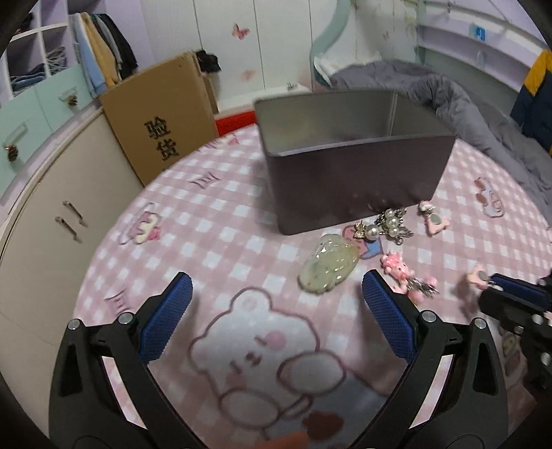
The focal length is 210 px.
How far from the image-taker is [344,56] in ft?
4.244

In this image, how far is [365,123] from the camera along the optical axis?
0.194 m

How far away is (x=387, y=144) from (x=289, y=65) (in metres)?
1.609

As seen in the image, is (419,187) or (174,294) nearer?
(174,294)

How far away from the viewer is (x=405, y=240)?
0.135 m

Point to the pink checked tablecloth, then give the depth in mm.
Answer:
(214,228), 163 mm

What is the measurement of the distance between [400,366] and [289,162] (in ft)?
0.428

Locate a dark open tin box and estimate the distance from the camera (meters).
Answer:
[359,162], 0.113 meters

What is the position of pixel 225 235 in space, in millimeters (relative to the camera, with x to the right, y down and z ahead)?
(-40, 17, 158)

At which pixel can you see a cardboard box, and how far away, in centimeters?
(162, 124), 77.4 centimeters

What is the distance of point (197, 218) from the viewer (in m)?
0.173

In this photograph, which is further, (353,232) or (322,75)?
(322,75)

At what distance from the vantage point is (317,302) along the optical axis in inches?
4.62

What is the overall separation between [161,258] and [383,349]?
16.8cm

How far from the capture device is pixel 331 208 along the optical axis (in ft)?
0.455

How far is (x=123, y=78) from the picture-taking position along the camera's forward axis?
80.4cm

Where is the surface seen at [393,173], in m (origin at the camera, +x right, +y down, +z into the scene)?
(0.076, -0.026, 0.124)

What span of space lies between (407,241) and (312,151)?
9.8cm

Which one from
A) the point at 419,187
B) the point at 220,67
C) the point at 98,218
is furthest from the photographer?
the point at 220,67

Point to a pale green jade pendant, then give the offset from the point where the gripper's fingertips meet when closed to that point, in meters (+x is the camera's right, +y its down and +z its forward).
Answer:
(328,268), offset (0.031, -0.001, -0.004)

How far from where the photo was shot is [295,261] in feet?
0.450
